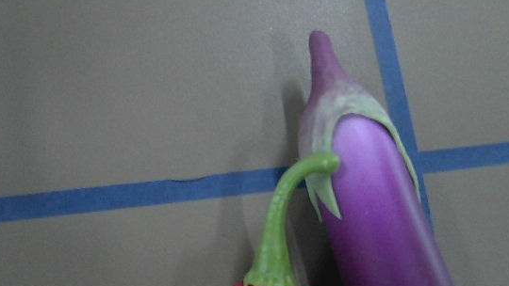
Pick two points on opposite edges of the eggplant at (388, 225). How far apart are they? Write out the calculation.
Real size ~ 3.3 cm
Opposite edges: (330, 244), (424, 215)
Apparent size = sqrt((424 - 330)**2 + (244 - 215)**2) = 98 px
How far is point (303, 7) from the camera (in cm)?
19.5
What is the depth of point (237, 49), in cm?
18.9
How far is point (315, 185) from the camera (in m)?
0.15
